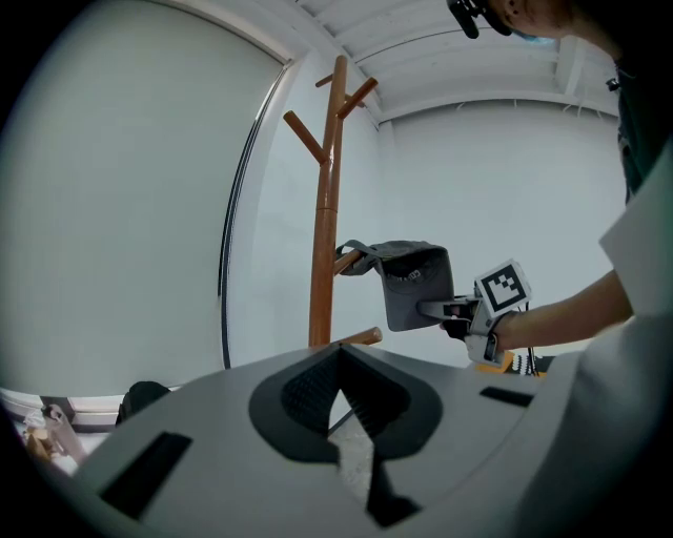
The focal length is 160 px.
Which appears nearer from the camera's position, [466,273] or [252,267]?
[252,267]

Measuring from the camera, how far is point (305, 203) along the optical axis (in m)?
0.607

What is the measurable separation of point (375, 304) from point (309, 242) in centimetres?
76.1

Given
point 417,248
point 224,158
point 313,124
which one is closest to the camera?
point 417,248

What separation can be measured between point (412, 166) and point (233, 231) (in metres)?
1.339

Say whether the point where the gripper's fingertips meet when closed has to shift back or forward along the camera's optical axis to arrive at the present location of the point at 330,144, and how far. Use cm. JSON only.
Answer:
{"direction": "forward", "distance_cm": 10.3}

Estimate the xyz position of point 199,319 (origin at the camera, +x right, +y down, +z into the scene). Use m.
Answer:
(-0.554, 0.204, 0.500)

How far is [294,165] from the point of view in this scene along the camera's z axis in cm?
54.9

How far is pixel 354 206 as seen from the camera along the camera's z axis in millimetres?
898

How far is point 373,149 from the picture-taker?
1.097 m

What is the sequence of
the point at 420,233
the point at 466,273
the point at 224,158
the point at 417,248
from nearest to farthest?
1. the point at 417,248
2. the point at 224,158
3. the point at 466,273
4. the point at 420,233

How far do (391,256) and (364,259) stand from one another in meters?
0.050

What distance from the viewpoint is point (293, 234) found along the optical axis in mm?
573

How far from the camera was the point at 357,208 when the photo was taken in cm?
91.6

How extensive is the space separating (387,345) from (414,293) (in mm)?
1037

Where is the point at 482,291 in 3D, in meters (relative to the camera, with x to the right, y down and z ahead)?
(0.195, 0.030, 0.170)

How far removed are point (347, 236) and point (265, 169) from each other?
51.6 cm

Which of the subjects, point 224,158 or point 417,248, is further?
point 224,158

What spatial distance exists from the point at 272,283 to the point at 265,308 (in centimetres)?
8.9

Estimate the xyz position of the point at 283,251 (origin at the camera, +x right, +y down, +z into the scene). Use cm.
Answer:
(-19.2, -6.2, 54.2)

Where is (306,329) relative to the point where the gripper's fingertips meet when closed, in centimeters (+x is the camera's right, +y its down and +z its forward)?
(-13.8, 19.9, 52.3)

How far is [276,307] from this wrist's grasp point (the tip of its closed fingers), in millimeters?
479

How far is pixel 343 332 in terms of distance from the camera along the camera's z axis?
2.800ft

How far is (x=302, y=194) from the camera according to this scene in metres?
0.590

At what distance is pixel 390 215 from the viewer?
1163 mm

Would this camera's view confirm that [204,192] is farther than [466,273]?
No

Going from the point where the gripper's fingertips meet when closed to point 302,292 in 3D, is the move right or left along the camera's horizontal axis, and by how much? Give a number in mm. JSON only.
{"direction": "left", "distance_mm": 148}
